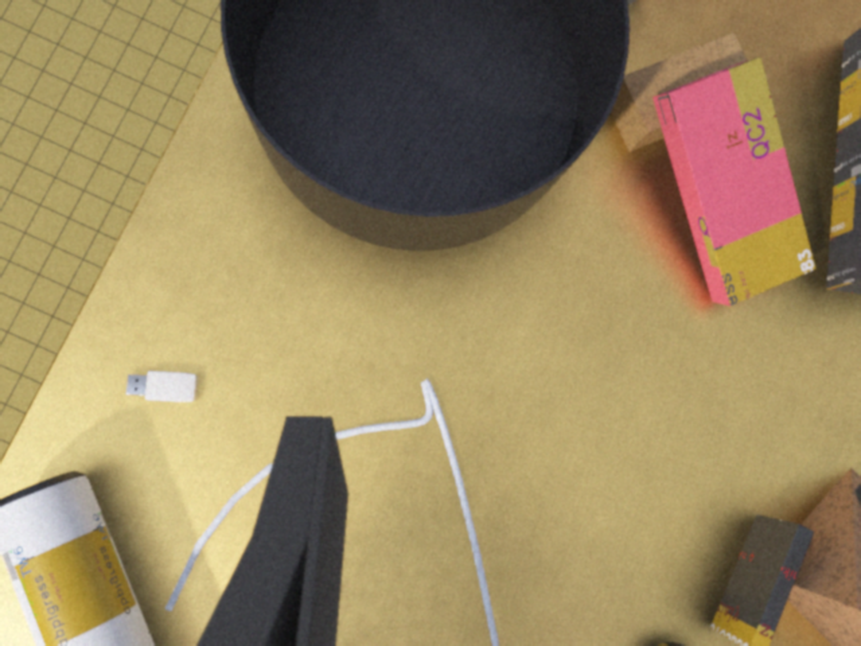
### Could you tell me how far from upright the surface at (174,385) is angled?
about 90°

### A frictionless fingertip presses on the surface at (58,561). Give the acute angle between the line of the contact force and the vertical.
about 16°

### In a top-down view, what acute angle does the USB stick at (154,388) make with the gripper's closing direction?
about 3°

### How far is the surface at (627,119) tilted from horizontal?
about 90°

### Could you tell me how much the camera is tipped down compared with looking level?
about 81°

